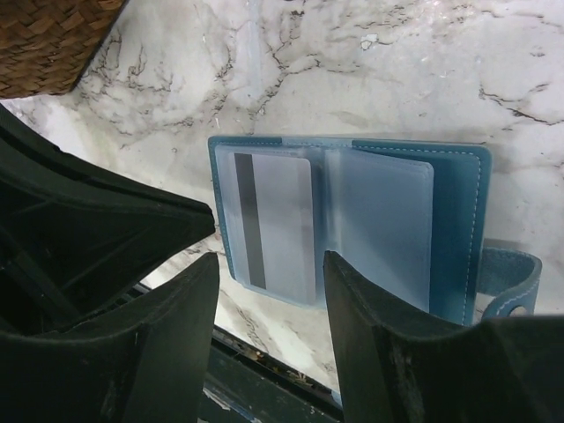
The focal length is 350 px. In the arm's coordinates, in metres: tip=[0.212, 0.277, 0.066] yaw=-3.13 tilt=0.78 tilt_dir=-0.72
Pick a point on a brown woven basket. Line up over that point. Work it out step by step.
Brown woven basket: at (49, 37)
Going straight down, the gripper lands at: (317, 228)
Error right in the image ≈ -0.178 m
Error up in the image ≈ 0.099 m
Image right, in the arm's axes = (cos(yaw), sin(yaw)) = (cos(-3.13), sin(-3.13)) = (-1.000, -0.012)
Image up, in the arm's axes = (-sin(yaw), cos(yaw)) = (0.012, -1.000)
Move = error right × image right + error up × image up = -0.178 × (-1.000, -0.012) + 0.099 × (0.012, -1.000) = (0.179, -0.097) m
Target = tip + move = (0.212, 0.277) + (0.179, -0.097) = (0.391, 0.180) m
Length of the move = √(0.179² + (-0.097)²) = 0.204 m
Lined up to begin with (within 0.02 m)? 0.204 ≥ 0.02, so no
